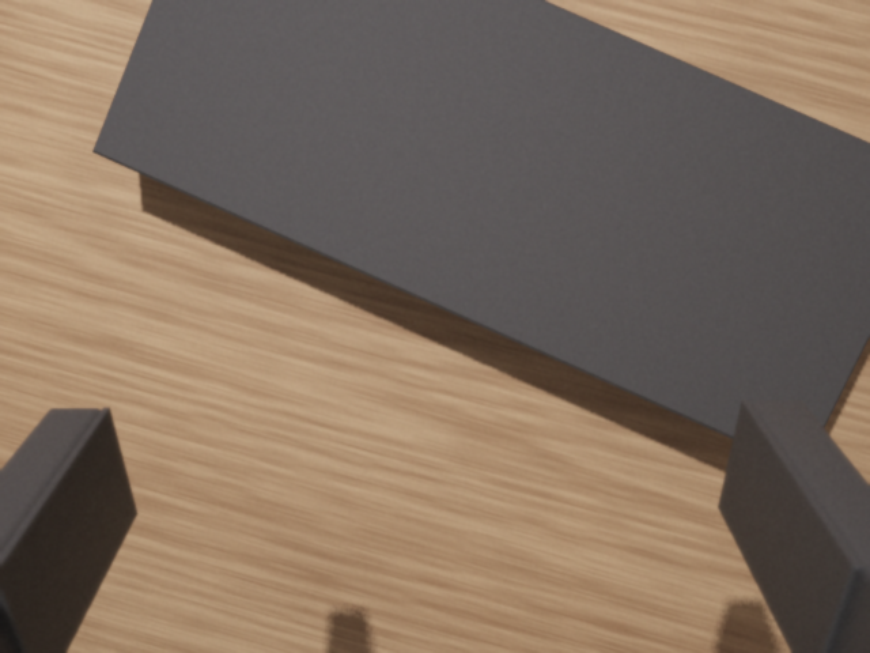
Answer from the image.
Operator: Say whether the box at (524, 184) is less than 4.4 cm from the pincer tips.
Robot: No.
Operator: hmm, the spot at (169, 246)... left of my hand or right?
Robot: Left.
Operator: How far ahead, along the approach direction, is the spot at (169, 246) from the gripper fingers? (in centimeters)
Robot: 12.7 cm.
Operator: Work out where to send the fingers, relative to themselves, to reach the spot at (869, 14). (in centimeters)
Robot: Right 13.0 cm, up 5.1 cm, forward 14.4 cm.
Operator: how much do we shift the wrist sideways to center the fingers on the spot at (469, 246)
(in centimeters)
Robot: Right 1.1 cm.
